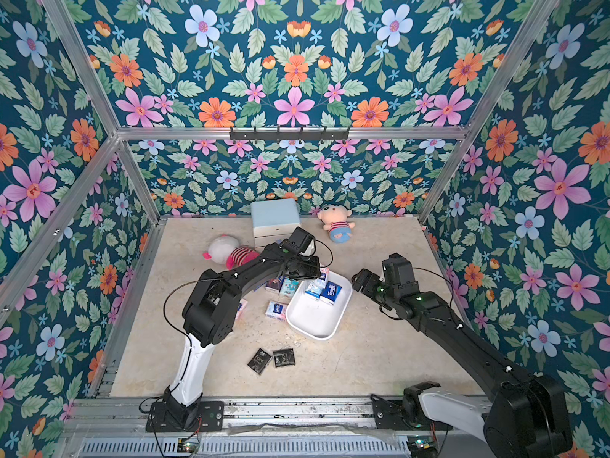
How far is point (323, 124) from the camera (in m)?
0.945
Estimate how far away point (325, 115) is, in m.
0.923
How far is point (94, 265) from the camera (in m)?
0.883
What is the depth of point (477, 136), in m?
0.939
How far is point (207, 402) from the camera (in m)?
0.771
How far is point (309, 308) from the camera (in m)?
0.961
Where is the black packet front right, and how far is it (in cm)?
(282, 357), 83.3 cm
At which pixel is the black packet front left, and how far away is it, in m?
(260, 358), 0.830 m
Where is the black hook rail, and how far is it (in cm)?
(255, 136), 93.9 cm
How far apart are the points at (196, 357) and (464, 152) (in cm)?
108.2
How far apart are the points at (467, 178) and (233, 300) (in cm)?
95.2
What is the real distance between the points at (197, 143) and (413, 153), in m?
0.786
